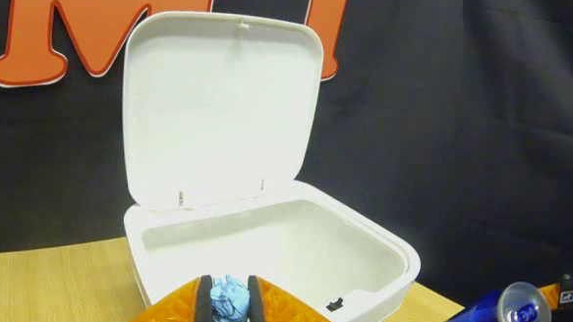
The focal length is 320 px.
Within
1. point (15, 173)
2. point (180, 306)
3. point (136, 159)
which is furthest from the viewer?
point (15, 173)

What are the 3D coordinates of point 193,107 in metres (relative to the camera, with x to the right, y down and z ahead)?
(-0.081, -0.053, 0.262)

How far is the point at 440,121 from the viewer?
2.873 ft

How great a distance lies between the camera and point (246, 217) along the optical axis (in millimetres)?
316

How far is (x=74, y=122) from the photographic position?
0.411 m

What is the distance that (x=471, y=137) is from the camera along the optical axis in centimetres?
82.4

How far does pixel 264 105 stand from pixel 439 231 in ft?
2.780

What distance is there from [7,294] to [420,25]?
1179 millimetres

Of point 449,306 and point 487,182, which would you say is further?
point 487,182

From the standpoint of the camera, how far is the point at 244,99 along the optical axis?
288 mm

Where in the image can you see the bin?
[374,277]

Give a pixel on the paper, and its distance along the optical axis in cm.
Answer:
[230,304], 12.4 cm

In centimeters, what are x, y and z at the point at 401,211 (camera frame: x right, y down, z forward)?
(36.7, 18.0, 93.8)

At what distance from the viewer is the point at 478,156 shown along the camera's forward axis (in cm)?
80.6

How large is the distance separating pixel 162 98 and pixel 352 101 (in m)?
0.543

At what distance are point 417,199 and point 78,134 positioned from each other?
0.926 m

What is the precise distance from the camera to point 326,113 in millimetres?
669

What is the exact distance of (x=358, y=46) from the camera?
660 mm

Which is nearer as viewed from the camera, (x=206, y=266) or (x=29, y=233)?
(x=206, y=266)
